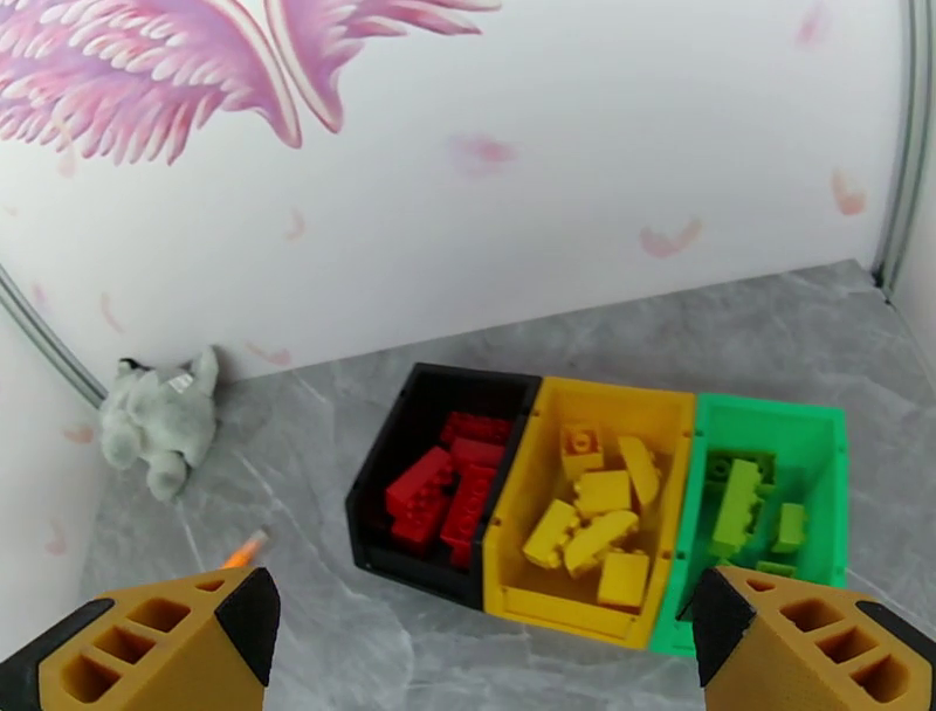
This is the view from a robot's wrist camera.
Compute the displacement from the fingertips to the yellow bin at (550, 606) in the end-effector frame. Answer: Move 4.6 centimetres right, 20.1 centimetres down and 13.3 centimetres forward.
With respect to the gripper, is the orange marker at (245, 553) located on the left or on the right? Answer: Left, I think.
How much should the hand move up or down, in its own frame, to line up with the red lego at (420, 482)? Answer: The up/down offset of the red lego at (420, 482) from the tool axis, in the end effector's frame, is 17.8 centimetres down.
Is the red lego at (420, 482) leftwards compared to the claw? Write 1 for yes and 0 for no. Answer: 1
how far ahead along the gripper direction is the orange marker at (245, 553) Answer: Estimated 23.5 centimetres.
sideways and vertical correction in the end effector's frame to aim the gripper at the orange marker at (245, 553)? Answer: The sideways and vertical offset from the gripper's axis to the orange marker at (245, 553) is 24.1 centimetres left and 29.0 centimetres down.
